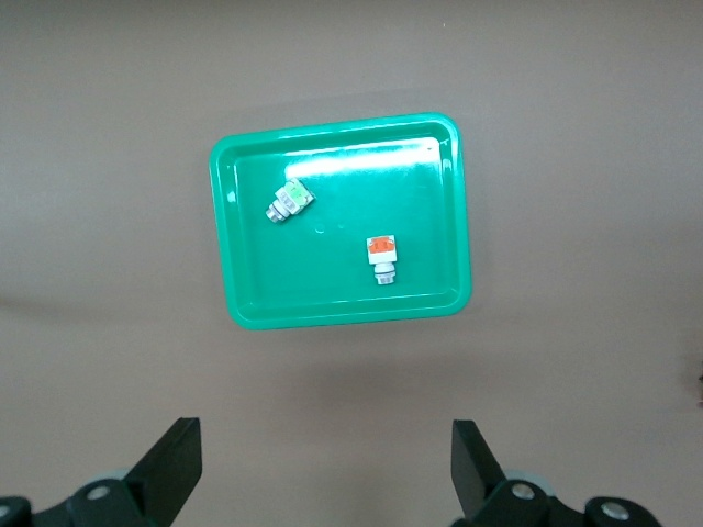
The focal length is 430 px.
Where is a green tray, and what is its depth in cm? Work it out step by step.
Pixel: (381, 176)
Edges: (219, 234), (466, 211)
Span in pixels = sqrt((466 - 219)**2 + (234 - 211)**2) = 248 px
Actual span ~ 32.8 cm
Distance from the camera = focal length * actual span / span in pixels = 430 * 32.8 / 248 = 56.9 cm
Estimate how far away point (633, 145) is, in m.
0.548
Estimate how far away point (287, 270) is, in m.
0.601
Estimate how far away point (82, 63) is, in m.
0.590
